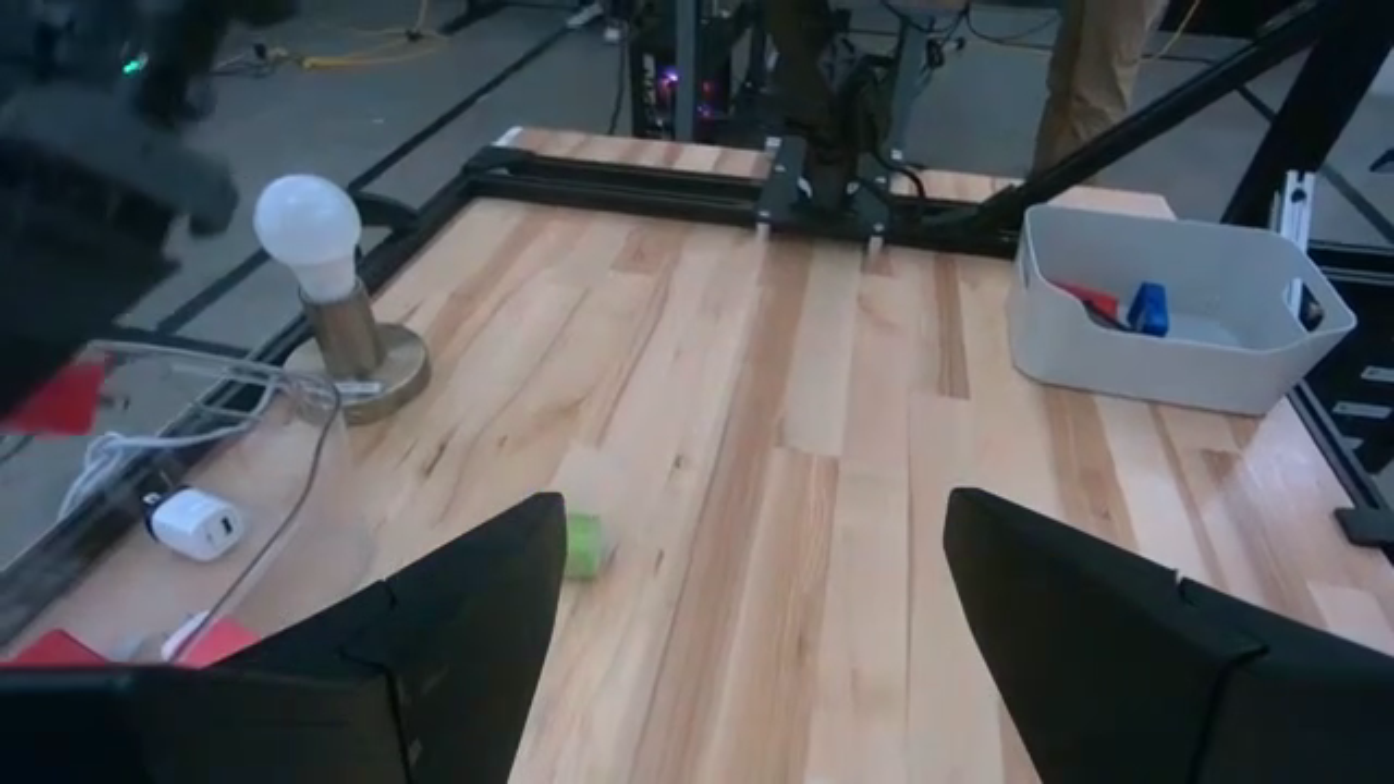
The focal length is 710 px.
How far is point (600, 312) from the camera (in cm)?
60.4
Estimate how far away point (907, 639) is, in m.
0.376
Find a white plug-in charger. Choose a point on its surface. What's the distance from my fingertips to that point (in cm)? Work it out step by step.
Where the fingertips would meet: pixel (767, 523), depth ~ 11.0 cm
White plug-in charger: pixel (197, 521), depth ~ 38.3 cm
Ahead = object depth - fingertip depth = 38.3 - 11.0 = 27.3 cm
Right of the fingertips ~ -28.7 cm
Down from the fingertips ~ 4.8 cm
Straight-line distance = sqrt(ahead**2 + right**2 + down**2) = sqrt(27.3**2 + (-28.7)**2 + 4.8**2) = 39.9 cm
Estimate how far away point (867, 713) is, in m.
0.344
